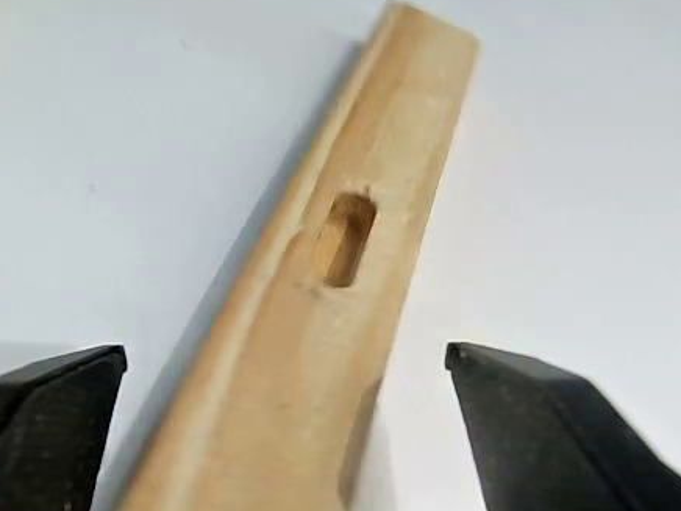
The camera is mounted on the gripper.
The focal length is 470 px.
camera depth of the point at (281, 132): 7.0in
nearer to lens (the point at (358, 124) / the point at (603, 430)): The point at (603, 430)
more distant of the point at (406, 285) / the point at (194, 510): The point at (406, 285)
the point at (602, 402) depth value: 2.7in
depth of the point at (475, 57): 7.8in
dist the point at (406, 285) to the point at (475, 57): 4.5in
